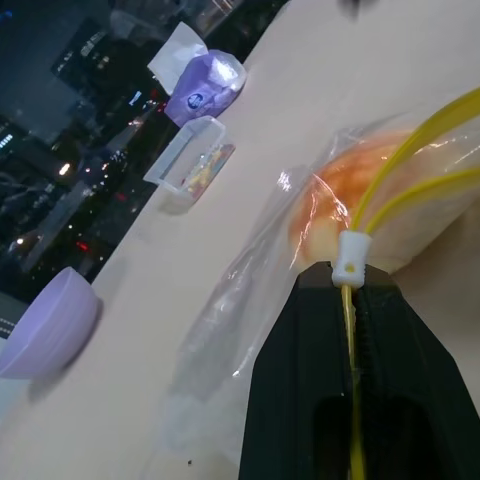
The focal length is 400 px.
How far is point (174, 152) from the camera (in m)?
0.514
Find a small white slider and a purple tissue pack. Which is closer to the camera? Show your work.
Small white slider: at (354, 244), depth: about 8.6 cm
Purple tissue pack: at (212, 80), depth: about 59.3 cm
Comparison: 8.6 < 59.3
Answer: small white slider
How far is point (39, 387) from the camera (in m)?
0.482
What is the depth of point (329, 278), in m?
0.082
